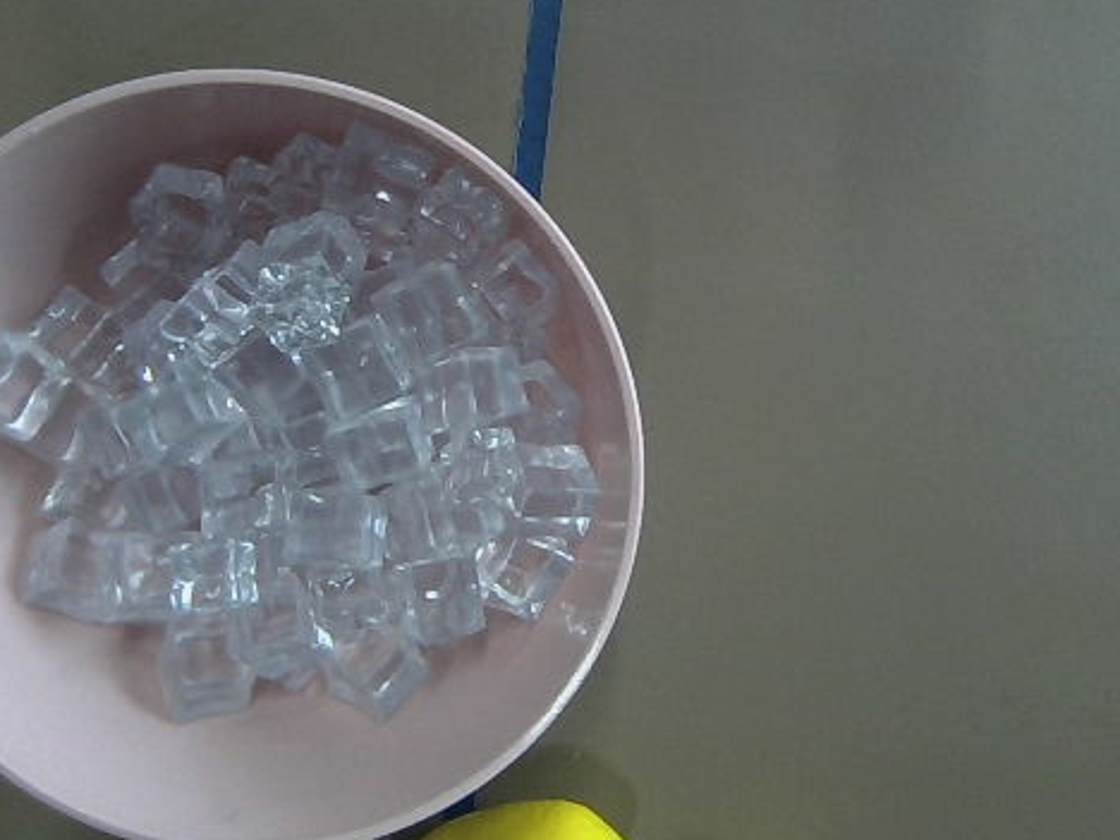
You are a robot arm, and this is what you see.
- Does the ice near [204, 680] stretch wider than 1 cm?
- Yep.
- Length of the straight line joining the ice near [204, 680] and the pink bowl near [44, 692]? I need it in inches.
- 1.7 in.
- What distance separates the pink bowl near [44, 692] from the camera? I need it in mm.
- 309 mm.
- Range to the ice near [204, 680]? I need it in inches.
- 13.0 in.
